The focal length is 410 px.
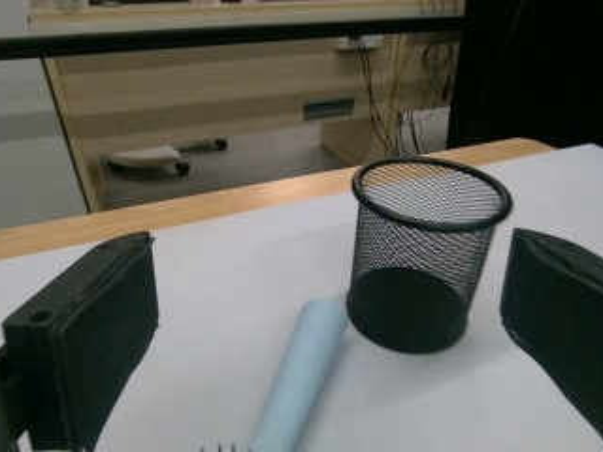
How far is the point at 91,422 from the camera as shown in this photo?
0.220 feet

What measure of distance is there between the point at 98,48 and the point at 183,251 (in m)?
0.76

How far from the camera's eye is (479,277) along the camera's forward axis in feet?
0.80

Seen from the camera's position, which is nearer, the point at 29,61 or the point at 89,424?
the point at 89,424

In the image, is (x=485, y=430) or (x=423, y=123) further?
(x=423, y=123)

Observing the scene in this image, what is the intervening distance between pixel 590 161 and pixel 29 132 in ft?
4.33

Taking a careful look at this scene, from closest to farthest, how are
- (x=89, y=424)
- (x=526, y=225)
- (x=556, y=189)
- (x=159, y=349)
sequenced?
(x=89, y=424), (x=159, y=349), (x=526, y=225), (x=556, y=189)

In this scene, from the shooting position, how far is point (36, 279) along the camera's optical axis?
1.011 ft

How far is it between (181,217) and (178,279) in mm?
132

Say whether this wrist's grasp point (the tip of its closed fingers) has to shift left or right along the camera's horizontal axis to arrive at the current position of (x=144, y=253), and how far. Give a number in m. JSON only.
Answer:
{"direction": "left", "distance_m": 0.040}

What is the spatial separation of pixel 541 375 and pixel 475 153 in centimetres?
40.1

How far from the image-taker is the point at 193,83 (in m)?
1.30

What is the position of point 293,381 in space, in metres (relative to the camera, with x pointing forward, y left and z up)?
(0.222, 0.005, -0.084)

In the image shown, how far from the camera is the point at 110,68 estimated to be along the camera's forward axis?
117.6 centimetres

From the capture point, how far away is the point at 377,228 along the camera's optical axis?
226mm

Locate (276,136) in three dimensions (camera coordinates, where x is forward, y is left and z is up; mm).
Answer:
(2297, 146, 505)

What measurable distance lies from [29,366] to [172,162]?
1.88 meters

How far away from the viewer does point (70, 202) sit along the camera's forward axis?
1.28 m

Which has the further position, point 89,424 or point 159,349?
point 159,349

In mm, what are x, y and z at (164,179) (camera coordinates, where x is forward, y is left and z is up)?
(1823, 620, 210)

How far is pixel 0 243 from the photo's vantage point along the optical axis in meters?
0.38

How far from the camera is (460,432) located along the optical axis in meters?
0.21

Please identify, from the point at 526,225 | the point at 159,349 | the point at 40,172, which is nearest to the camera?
the point at 159,349

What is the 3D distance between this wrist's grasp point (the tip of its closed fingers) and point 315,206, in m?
0.30

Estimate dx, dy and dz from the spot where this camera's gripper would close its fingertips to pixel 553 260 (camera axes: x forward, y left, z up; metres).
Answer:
(-0.031, -0.043, 0.000)

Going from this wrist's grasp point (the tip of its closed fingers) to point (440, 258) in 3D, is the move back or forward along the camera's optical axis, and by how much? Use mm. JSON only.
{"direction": "forward", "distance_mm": 104}

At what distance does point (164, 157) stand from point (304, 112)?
71.4 centimetres
